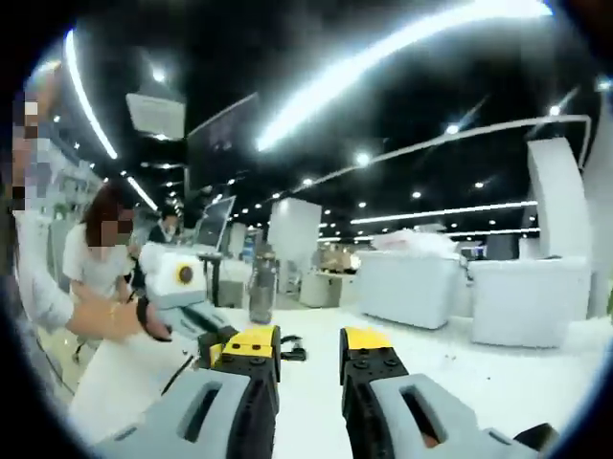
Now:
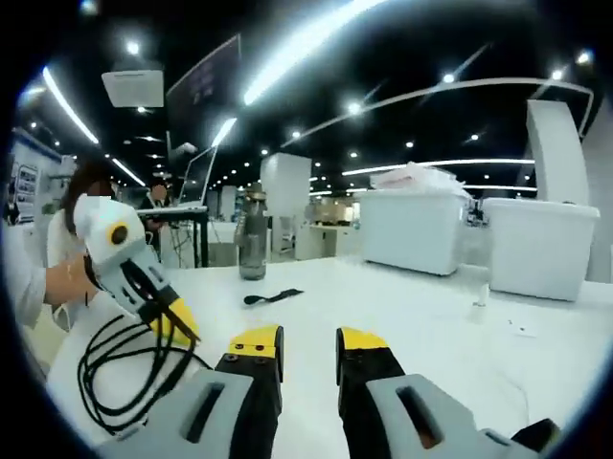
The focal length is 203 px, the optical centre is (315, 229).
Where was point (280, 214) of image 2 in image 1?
[287, 258]
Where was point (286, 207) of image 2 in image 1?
[294, 251]
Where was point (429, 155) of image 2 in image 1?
[436, 204]
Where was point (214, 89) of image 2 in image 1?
[232, 141]
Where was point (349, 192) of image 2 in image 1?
[356, 240]
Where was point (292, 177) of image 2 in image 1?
[302, 222]
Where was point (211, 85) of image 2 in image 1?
[229, 136]
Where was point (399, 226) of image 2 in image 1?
[393, 284]
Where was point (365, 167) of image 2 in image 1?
[373, 216]
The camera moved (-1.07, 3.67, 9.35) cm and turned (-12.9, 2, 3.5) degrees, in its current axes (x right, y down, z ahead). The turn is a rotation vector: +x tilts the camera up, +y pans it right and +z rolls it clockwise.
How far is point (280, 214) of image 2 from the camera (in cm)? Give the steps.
Match in image 1: (287, 258)
Lens distortion: small
Without the rotation = (287, 258) rotated by (12.9, -2, -3.5) degrees = (280, 214)
Shift in x = 280 - 280 = 0 px, too small to triangulate
Estimated depth ≈ 515.4 cm
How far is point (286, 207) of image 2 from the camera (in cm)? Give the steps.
Match in image 1: (294, 251)
Lens distortion: small
Without the rotation = (294, 251) rotated by (12.9, -2, -3.5) degrees = (287, 207)
Shift in x = 287 - 286 = 1 px, too small to triangulate
Estimated depth ≈ 521.9 cm
